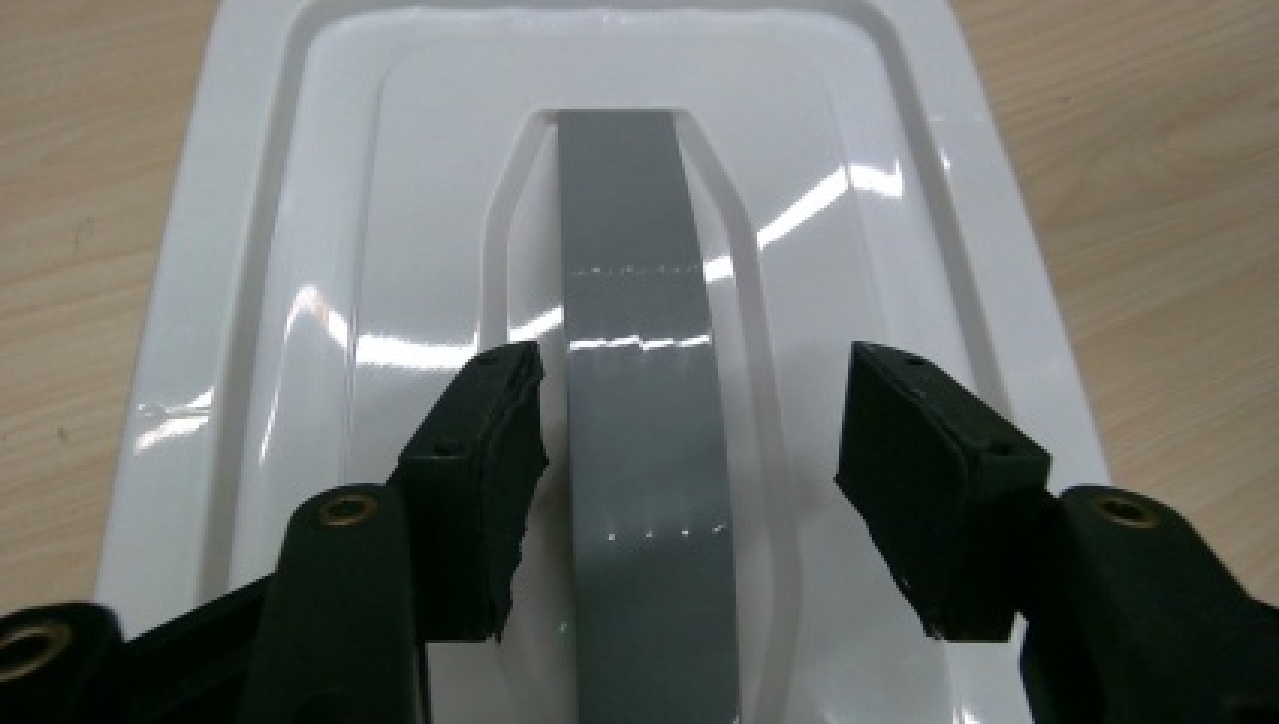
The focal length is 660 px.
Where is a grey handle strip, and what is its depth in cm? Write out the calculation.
Location: (647, 417)
Edges: (571, 420), (719, 414)
Span in pixels = sqrt((719 - 571)^2 + (420 - 414)^2) = 148 px
True span ≈ 2.1 cm
Distance = focal length * true span / span in pixels = 660 * 2.1 / 148 = 9.4 cm
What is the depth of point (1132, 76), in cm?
33.6
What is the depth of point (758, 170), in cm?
13.6
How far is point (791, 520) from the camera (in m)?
0.11
